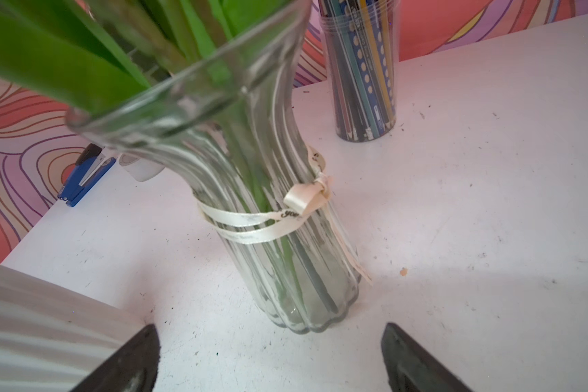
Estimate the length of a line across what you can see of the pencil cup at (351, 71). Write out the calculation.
True span ≈ 8.1 cm
Edge pixels: (327, 71), (394, 71)
Span in pixels = 394 - 327 = 67 px
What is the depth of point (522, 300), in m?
0.173
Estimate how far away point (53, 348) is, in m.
0.178
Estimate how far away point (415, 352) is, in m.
0.075
